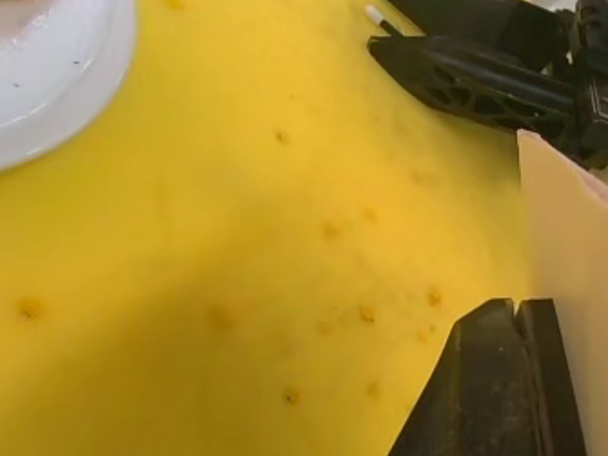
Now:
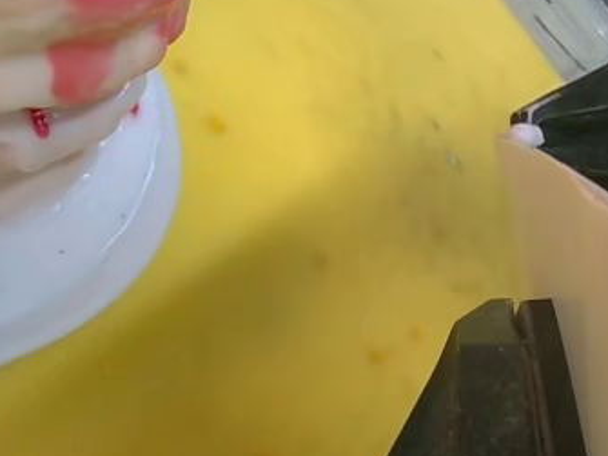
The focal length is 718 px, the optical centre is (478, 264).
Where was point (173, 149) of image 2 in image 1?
[128, 10]
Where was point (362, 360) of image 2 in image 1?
[319, 228]
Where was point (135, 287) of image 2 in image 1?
[92, 138]
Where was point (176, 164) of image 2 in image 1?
[132, 23]
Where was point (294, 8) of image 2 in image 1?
out of view
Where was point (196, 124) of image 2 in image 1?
out of view
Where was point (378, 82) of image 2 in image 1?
out of view
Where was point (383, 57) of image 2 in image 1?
out of view
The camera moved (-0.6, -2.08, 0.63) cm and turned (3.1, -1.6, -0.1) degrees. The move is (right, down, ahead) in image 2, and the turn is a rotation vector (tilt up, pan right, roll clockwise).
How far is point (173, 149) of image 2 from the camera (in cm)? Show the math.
Match in image 1: (128, 10)
Lens distortion: small
Without the rotation = (128, 10) rotated by (-3.1, 1.6, 0.1) degrees = (159, 55)
Parallax in y = 55 - 149 = -94 px
Pixels from centre = 55 - 264 = -209 px
Depth = (focal length * move down - pixels from centre * move ahead) / parallax = (718 * (-2.08) - (-209) * 0.63) / (-94) = (-1493.44 - (-131.67)) / (-94) = -1361.77 / (-94) = 14.5 cm
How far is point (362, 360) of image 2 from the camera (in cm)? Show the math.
Match in image 1: (319, 228)
Lens distortion: small
Without the rotation = (319, 228) rotated by (-3.1, 1.6, 0.1) degrees = (340, 267)
Parallax in y = 267 - 360 = -93 px
Pixels from centre = 267 - 264 = 3 px
Depth = (focal length * move down - pixels from centre * move ahead) / parallax = (718 * (-2.08) - 3 * 0.63) / (-93) = (-1493.44 - 1.89) / (-93) = -1495.33 / (-93) = 16.1 cm
